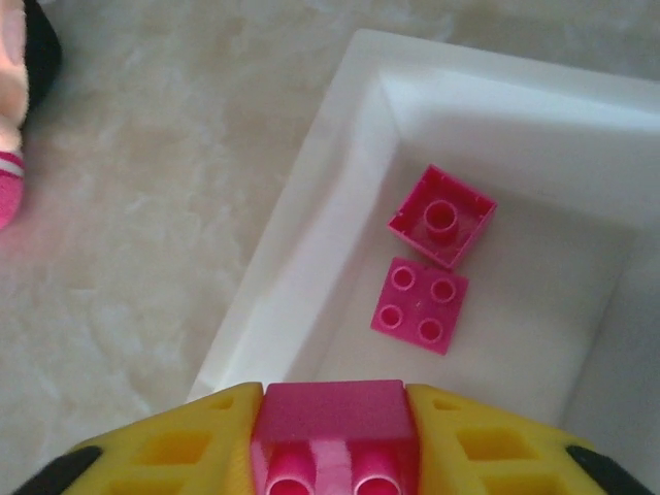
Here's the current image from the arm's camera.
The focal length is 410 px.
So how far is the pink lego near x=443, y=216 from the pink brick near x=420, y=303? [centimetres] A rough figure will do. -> 4 cm
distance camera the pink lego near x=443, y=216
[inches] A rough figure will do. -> 7 in
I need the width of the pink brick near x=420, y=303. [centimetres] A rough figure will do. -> 3 cm
